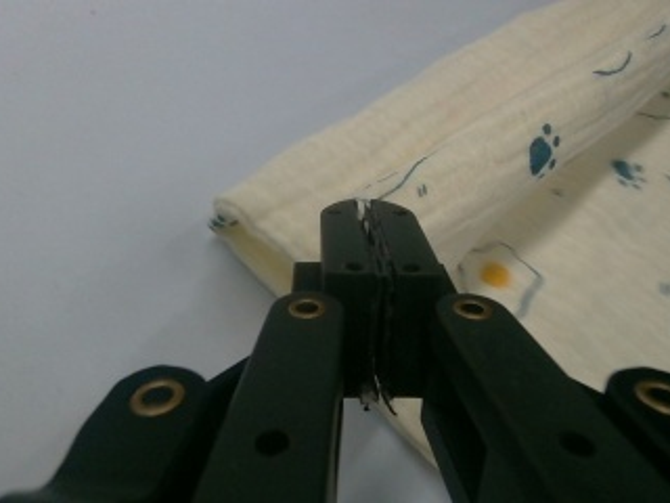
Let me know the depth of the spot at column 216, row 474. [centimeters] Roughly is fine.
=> Maybe 5 cm.
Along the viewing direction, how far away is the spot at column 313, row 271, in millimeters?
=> Somewhere near 95 mm.
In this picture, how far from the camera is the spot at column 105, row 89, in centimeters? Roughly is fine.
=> It's roughly 21 cm from the lens.
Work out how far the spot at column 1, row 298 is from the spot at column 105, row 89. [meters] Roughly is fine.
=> About 0.11 m, straight-line.
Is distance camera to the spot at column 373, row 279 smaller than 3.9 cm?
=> no
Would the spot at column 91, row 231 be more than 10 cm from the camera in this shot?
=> yes
